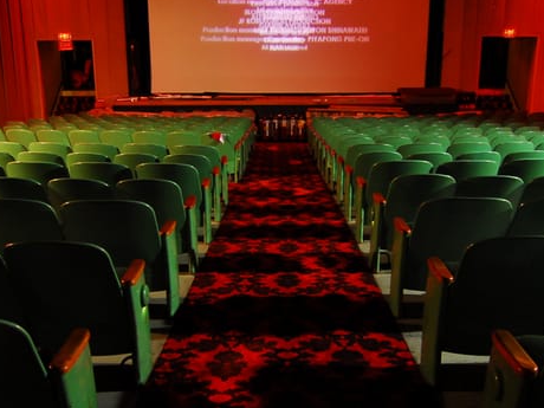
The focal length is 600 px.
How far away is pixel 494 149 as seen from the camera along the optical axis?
552cm

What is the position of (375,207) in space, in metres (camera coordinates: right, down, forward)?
(0.71, 0.02, 4.12)

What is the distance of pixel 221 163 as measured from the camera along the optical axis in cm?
606

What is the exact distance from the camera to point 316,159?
355 inches

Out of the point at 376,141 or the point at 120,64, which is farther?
the point at 120,64

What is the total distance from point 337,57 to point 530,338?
11504 mm

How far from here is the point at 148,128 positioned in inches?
315

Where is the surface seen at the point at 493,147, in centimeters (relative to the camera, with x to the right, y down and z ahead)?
(210, -54, 567)

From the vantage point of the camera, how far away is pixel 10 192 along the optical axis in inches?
141

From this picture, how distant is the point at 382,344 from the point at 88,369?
166 centimetres

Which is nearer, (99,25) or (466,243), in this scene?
(466,243)

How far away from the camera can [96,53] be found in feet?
49.8

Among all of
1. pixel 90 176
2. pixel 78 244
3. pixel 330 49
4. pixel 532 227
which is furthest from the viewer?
pixel 330 49

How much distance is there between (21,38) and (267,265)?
1213 cm

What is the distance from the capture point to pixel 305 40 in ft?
42.7

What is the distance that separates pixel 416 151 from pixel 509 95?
39.7 feet

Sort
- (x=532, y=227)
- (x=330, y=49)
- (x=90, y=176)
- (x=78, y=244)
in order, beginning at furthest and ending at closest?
(x=330, y=49), (x=90, y=176), (x=532, y=227), (x=78, y=244)

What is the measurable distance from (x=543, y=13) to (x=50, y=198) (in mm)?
13713

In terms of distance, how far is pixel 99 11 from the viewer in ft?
49.2

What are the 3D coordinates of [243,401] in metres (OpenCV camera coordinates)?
(-0.13, 0.85, 2.56)

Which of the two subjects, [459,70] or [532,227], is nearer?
[532,227]

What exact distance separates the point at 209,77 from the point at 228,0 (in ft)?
5.58

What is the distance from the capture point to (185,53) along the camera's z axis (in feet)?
44.1
